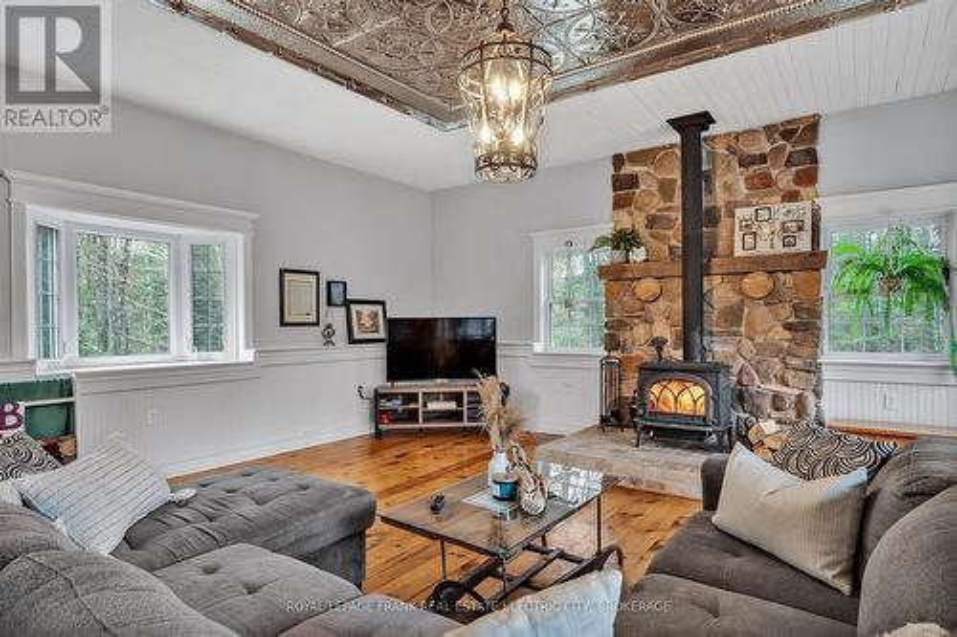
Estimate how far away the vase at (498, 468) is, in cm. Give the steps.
Edges: (494, 451), (491, 485)
True size ≈ 15.0 cm
Size in pixels = √((494 − 491)² + (485 − 451)²) = 34 px
Focal length ≈ 550 px
Distance = focal length × true size / size in pixels = 550 × 15.0 / 34 = 242.6 cm
